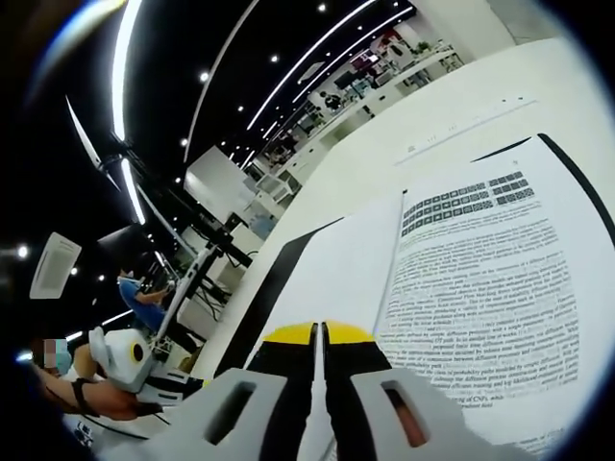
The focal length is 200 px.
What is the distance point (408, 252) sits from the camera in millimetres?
156

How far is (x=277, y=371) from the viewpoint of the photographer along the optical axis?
60 mm

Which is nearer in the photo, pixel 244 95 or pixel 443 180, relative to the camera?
pixel 443 180

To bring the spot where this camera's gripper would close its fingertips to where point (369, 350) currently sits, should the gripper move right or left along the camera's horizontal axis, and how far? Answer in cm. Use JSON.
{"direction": "right", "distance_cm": 1.9}

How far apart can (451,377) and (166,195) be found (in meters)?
0.65

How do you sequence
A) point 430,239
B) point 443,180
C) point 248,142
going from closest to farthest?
point 430,239
point 443,180
point 248,142

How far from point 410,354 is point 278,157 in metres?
5.17

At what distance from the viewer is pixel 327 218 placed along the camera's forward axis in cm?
36.5

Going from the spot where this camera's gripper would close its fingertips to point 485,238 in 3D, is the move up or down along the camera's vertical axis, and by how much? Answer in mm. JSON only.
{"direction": "up", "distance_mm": 59}

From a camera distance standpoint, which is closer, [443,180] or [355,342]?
[355,342]

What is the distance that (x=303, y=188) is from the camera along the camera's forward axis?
738mm

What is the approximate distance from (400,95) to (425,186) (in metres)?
2.04

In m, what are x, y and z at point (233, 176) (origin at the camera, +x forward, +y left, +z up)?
(4.268, 1.860, 1.348)

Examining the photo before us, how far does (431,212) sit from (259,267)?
0.41 meters

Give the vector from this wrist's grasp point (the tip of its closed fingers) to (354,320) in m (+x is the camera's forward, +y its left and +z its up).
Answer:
(0.027, -0.028, -0.007)

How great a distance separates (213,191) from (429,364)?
4587mm

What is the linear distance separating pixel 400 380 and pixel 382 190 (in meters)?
0.27

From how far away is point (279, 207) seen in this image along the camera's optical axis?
11.594 ft

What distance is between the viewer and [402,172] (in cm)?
27.1

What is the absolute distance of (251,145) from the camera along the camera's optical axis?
4.93m

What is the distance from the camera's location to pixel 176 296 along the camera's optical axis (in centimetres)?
39.0

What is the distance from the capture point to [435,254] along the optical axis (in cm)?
13.2

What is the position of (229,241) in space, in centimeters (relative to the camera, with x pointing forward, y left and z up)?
(60.2, 27.1, -2.1)

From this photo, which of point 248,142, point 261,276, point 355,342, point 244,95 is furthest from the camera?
point 248,142

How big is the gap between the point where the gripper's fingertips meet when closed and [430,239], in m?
0.11

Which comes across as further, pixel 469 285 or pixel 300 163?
pixel 300 163

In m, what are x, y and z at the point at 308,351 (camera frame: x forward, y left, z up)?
(0.074, 0.003, -0.048)
